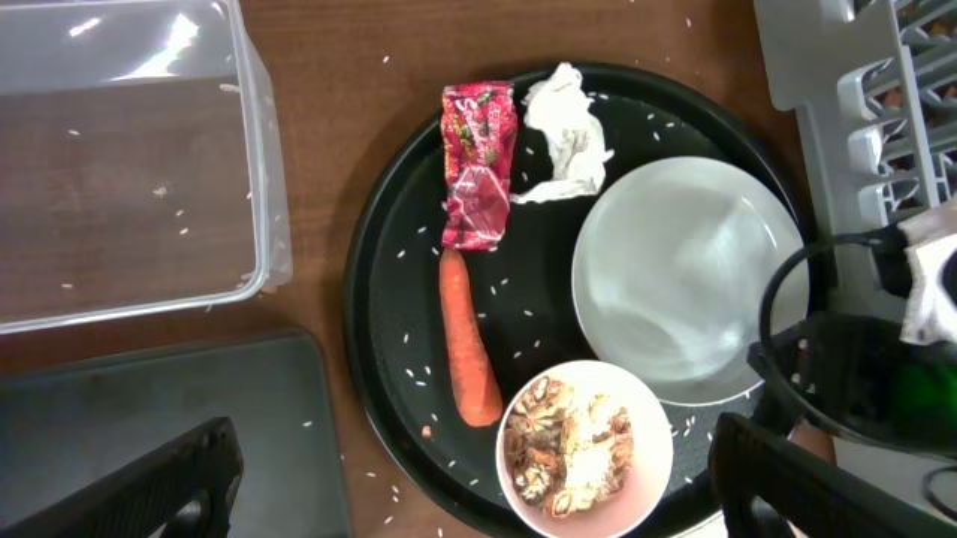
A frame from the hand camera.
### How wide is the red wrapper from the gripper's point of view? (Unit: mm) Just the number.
48

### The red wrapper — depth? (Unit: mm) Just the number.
358

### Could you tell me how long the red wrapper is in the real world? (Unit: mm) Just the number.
118

